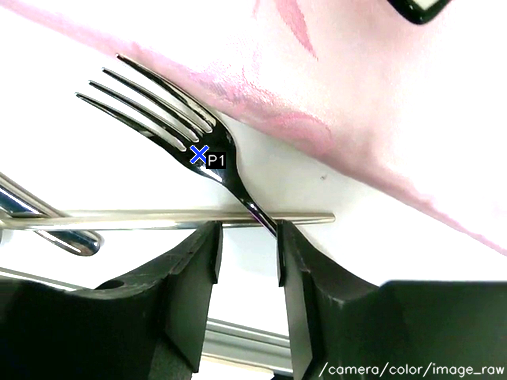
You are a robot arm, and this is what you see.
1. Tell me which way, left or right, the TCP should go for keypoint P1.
Left.
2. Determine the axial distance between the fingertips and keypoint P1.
0.012 m.
